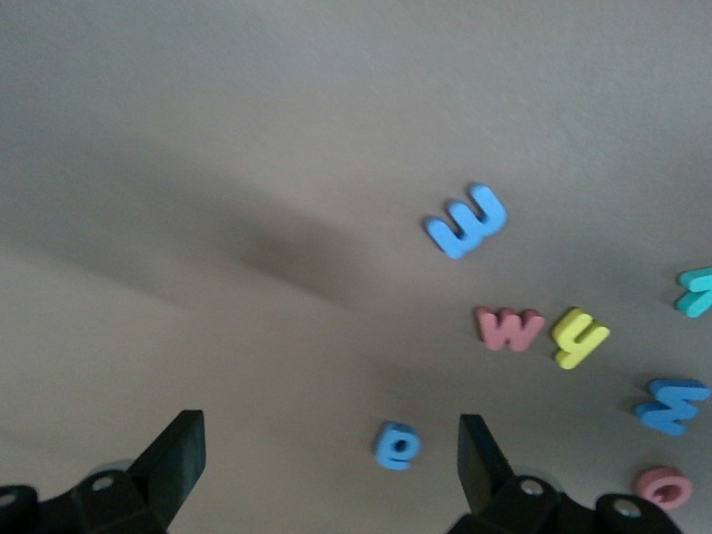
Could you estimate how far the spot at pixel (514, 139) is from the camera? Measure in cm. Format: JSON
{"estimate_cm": 20.9}
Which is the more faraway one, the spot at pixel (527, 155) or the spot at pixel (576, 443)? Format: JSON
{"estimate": "spot at pixel (576, 443)"}
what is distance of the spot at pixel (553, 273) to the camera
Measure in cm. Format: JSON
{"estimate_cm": 23.7}
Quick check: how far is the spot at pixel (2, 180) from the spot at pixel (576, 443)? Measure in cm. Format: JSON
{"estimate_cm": 37.1}
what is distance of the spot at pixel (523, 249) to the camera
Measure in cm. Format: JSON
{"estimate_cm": 23.2}
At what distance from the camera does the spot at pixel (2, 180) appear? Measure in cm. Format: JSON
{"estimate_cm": 21.9}
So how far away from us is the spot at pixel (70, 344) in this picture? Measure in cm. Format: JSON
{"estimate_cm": 25.8}
